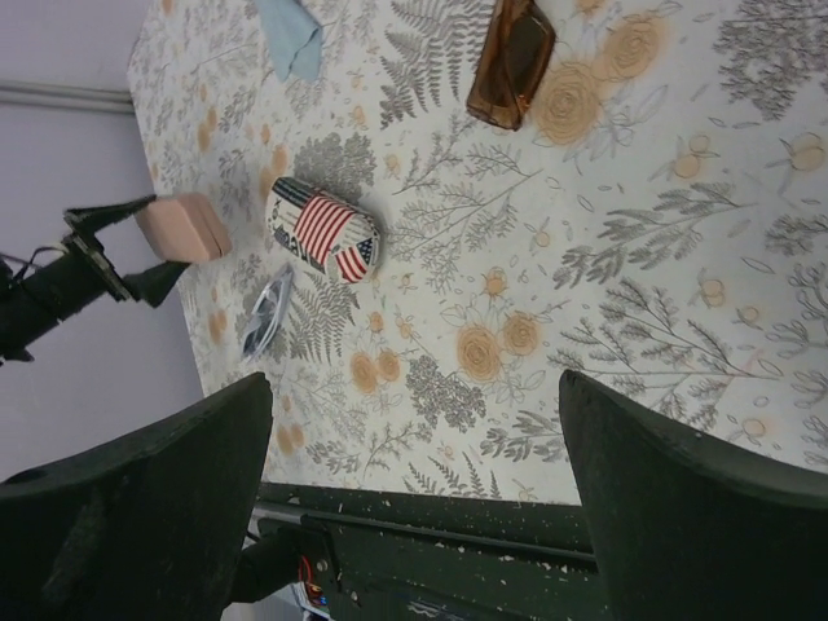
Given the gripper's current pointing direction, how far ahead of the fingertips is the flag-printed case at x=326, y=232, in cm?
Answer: Approximately 23.9cm
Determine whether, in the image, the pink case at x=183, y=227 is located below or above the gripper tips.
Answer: Above
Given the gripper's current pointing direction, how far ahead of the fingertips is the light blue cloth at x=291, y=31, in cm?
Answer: Approximately 41.7cm
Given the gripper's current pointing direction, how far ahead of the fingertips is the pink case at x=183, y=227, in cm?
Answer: Approximately 31.9cm
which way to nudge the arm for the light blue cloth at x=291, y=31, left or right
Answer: Left
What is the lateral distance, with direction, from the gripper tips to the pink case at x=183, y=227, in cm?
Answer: Left by 23.7cm
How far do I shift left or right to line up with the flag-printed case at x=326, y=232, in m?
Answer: Left by 0.073m
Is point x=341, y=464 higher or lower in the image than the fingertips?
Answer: Lower
